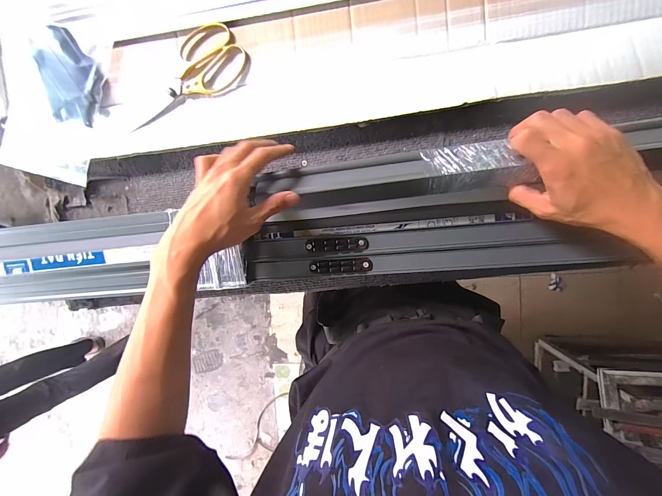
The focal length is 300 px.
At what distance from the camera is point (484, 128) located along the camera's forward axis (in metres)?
0.393

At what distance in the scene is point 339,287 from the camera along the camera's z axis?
0.440m

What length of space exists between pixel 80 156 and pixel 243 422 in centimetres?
154.3

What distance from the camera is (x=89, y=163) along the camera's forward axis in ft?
1.426

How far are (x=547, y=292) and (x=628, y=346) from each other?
0.410 meters

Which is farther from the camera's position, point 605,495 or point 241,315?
point 241,315

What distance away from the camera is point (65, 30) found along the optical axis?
1.378ft

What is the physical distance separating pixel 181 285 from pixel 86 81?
1.189ft

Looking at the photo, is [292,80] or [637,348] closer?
[292,80]

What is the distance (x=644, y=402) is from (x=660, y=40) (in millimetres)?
992

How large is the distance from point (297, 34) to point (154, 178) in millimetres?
294

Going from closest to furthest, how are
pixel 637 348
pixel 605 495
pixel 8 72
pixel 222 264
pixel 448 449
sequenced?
pixel 605 495
pixel 448 449
pixel 222 264
pixel 8 72
pixel 637 348

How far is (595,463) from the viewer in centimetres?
19.8

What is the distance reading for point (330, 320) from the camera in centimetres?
49.7

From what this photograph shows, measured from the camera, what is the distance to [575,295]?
142.9 cm

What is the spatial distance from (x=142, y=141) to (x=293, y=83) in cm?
23.2

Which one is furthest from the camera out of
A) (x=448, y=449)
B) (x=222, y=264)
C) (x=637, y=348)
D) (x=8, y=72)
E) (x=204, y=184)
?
(x=637, y=348)

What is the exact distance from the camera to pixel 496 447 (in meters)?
0.224

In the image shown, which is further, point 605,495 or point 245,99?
point 245,99

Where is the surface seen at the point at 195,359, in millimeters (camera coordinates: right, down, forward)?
(-738, 603, 1612)

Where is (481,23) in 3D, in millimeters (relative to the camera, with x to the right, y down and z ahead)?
(190, -283, 374)

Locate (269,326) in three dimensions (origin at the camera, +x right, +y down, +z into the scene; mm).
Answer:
(-324, 409, 1553)

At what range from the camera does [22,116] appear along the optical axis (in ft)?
1.456
